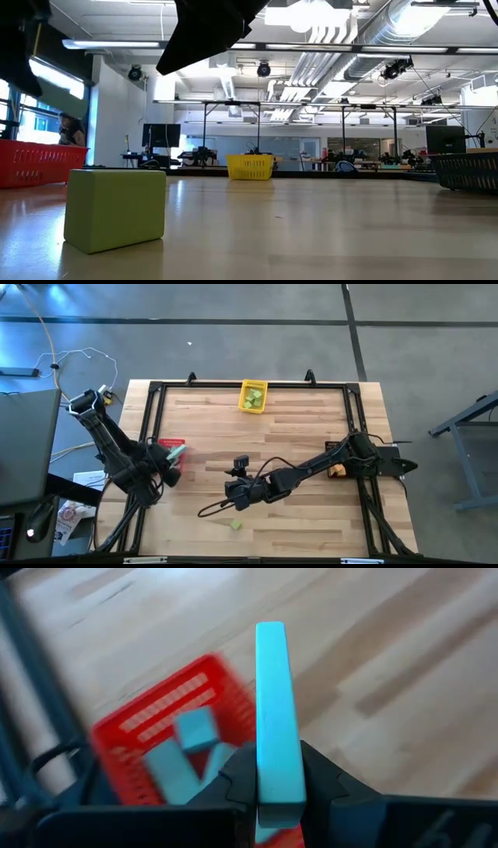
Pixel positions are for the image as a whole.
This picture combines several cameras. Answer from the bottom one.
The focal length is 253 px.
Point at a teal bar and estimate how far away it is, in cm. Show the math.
Location: (274, 716)
Edge pixels: (256, 725), (297, 724)
Apparent span = √((297 − 256)² + (725 − 724)²) = 41 px
True span ≈ 1.5 cm
Distance = focal length × true span ÷ apparent span = 253 × 1.5 ÷ 41 = 9.3 cm
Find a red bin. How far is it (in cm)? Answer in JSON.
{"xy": [168, 736], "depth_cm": 22.3}
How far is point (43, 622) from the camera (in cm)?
29.4
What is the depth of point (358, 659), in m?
0.261
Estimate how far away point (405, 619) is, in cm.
27.5
